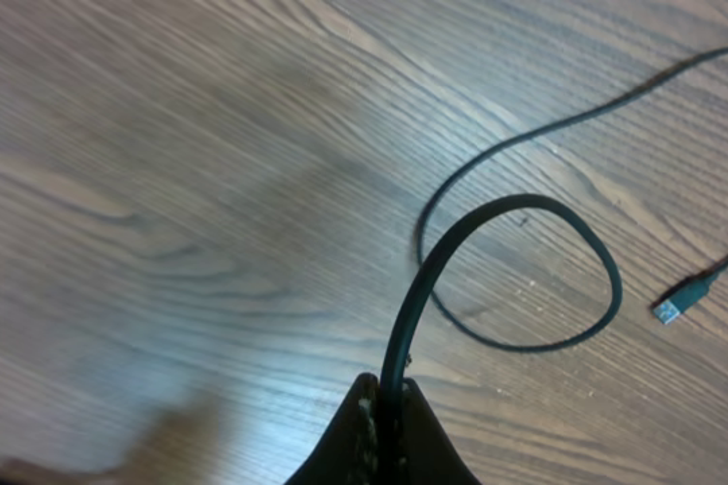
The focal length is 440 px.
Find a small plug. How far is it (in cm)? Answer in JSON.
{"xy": [689, 291], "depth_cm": 29.8}
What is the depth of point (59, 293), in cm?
26.8
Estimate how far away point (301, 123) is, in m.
0.26
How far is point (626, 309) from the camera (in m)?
0.31
